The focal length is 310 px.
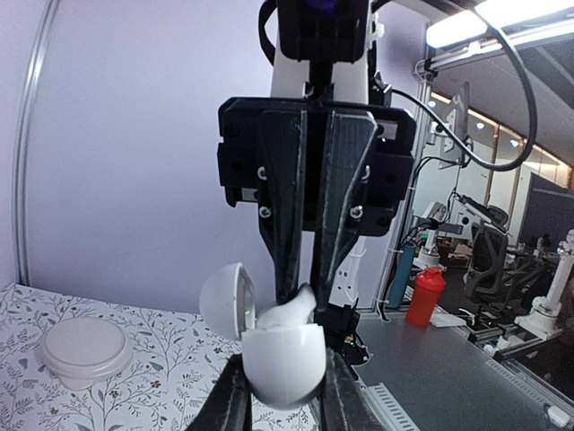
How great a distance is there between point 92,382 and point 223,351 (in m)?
0.268

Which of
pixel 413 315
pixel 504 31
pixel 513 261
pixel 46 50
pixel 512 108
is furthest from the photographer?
pixel 512 108

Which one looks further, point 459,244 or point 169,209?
point 459,244

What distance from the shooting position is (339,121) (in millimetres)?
122

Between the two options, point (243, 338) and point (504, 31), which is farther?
point (504, 31)

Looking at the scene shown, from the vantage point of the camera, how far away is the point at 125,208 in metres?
0.661

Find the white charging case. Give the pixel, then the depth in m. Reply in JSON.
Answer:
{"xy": [285, 364], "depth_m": 0.071}

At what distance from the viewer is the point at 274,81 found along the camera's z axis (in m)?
0.147

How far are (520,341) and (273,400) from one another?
1.032 metres

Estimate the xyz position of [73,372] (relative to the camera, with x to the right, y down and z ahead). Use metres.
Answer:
(-0.337, 0.258, 0.365)

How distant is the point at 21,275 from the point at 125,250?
1.084 ft

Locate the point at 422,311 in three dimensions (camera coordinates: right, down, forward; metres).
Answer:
(0.399, 0.286, 0.785)

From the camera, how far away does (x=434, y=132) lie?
781 millimetres

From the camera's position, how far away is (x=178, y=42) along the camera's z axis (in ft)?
2.022

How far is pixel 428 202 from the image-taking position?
2.718 feet

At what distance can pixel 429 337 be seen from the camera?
0.728 metres

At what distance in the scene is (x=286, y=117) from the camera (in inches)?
4.89

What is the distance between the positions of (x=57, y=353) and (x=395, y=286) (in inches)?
33.89
